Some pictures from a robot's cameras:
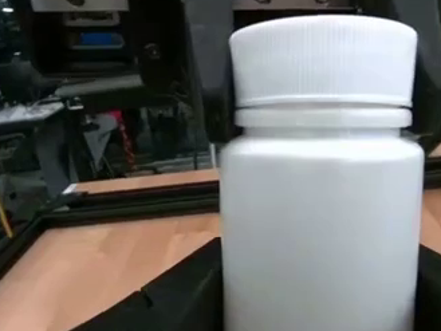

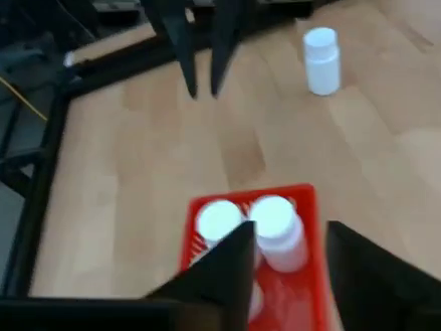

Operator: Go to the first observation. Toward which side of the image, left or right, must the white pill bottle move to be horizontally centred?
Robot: Left.
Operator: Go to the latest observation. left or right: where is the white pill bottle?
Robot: Right.
